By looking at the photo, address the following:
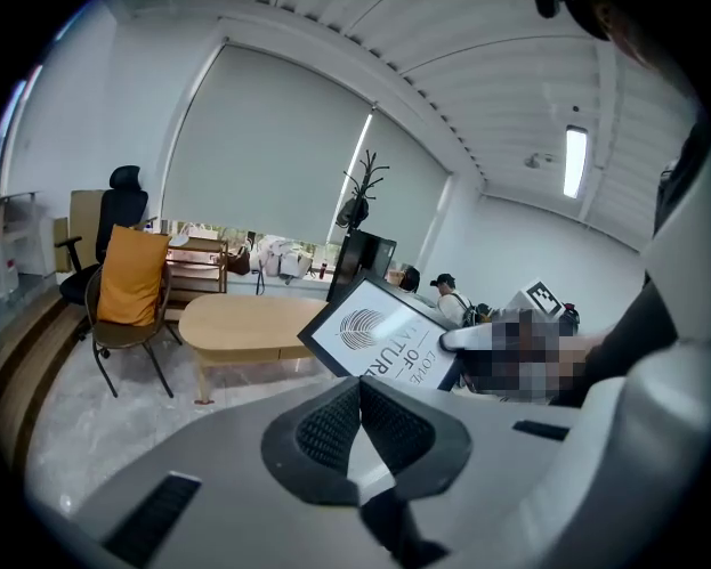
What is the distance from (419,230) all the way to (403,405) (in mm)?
2868

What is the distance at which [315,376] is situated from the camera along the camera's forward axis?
1.150m

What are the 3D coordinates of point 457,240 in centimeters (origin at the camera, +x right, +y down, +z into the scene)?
(189.0, -83.8, 290.1)

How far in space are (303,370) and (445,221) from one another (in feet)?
9.319

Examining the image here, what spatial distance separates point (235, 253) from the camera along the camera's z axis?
142.3 centimetres

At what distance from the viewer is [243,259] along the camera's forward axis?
54.71 inches

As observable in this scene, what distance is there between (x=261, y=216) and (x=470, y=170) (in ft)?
10.290

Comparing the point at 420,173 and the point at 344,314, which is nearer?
the point at 344,314

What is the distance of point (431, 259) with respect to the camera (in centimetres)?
274.8

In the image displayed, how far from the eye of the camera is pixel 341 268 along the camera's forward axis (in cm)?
162.3

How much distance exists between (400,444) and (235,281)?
5.880ft

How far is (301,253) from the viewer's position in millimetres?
1770

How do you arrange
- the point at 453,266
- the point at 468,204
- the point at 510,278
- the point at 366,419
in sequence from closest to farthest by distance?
the point at 366,419
the point at 510,278
the point at 468,204
the point at 453,266

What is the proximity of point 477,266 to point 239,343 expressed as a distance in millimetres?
3584

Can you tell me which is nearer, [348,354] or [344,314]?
[348,354]

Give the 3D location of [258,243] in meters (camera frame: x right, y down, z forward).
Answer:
(-1.008, -0.432, 1.634)

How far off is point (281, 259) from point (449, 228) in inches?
103.72

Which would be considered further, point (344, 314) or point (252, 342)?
point (252, 342)

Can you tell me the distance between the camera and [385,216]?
84.76 inches

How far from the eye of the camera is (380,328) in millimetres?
209

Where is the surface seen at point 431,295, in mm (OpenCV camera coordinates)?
(1350, 199, 2893)

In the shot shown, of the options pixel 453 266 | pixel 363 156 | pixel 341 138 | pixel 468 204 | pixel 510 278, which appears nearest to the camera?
pixel 341 138

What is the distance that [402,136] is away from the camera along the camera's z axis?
1.762 metres
